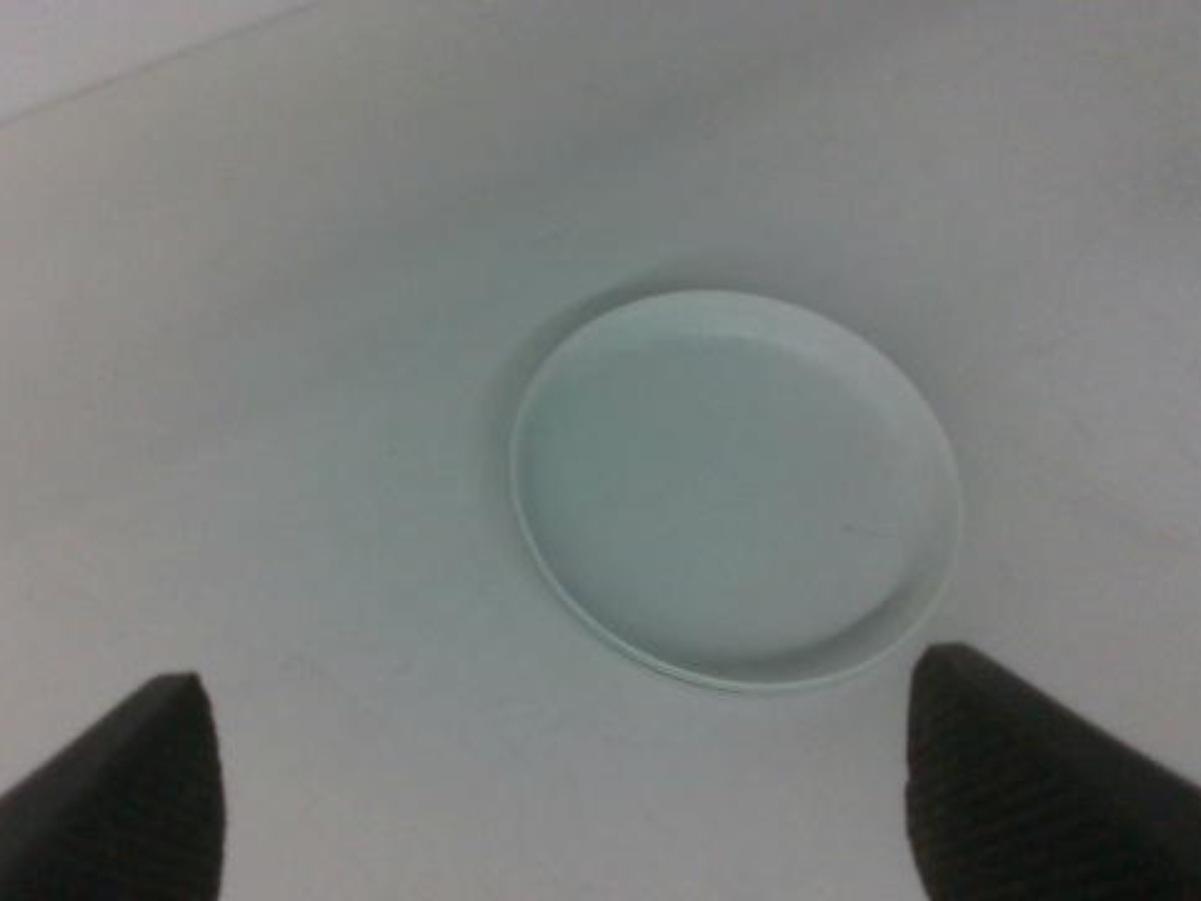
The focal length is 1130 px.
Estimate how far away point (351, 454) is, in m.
0.503
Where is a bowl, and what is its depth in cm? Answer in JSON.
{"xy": [741, 489], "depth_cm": 49.3}
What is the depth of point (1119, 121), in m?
0.608
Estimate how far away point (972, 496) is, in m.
0.492
